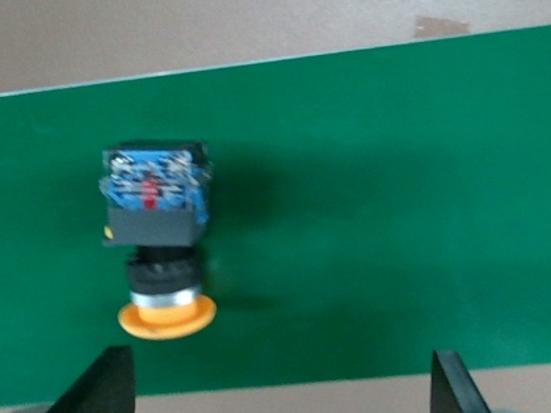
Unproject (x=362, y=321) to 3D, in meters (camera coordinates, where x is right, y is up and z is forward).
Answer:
(0.039, -0.051, 0.227)

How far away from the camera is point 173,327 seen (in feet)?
0.67

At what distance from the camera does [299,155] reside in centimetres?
21.2

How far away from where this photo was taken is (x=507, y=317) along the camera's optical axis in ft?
0.71

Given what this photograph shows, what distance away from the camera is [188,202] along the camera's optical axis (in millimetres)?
188

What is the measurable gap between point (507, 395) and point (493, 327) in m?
0.12

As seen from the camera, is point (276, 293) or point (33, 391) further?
point (33, 391)

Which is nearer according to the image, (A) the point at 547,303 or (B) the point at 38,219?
(A) the point at 547,303

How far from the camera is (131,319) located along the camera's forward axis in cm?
21.2

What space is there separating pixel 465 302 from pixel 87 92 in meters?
0.18

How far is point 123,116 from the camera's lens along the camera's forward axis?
0.22 meters

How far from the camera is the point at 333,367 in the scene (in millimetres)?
234

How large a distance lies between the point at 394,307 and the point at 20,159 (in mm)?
175

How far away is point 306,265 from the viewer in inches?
8.81

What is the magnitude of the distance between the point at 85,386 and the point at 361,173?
12.8cm

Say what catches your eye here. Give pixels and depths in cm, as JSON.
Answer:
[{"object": "yellow button", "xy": [156, 235], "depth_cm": 19.3}]

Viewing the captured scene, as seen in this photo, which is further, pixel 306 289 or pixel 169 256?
pixel 306 289

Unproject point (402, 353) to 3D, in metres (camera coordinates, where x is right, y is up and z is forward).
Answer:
(0.057, -0.066, 0.228)
